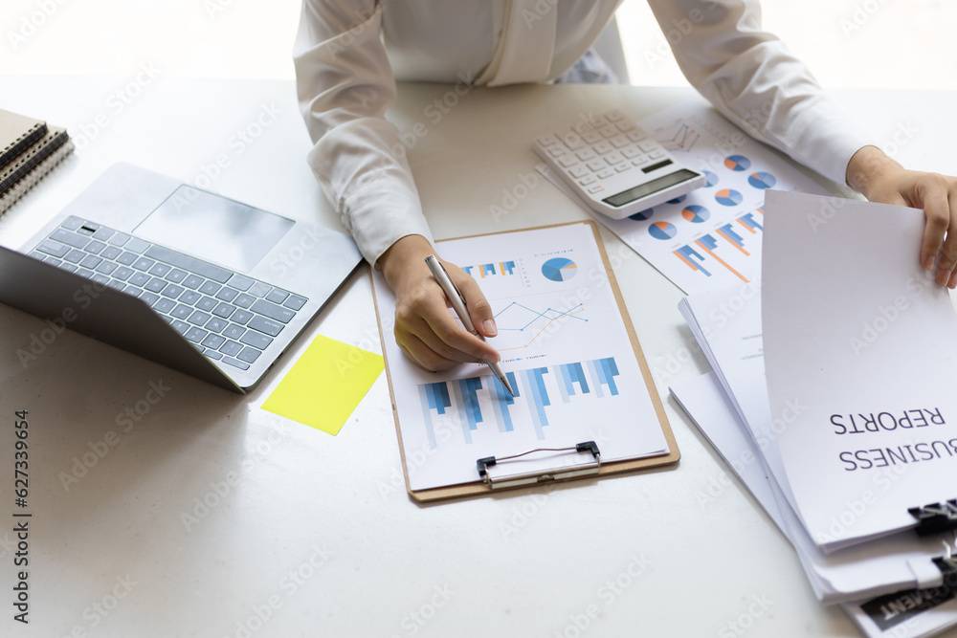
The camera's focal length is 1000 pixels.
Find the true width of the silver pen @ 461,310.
That'd be about 1.0 centimeters.
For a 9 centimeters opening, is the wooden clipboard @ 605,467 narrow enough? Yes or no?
No
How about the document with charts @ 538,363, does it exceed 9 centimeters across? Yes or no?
Yes
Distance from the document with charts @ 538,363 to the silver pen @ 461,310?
I get 8.1 centimeters.
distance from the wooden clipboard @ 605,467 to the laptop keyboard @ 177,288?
They're about 42.0 centimeters apart.
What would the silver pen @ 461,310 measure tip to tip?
I make the silver pen @ 461,310 about 14.4 centimeters.
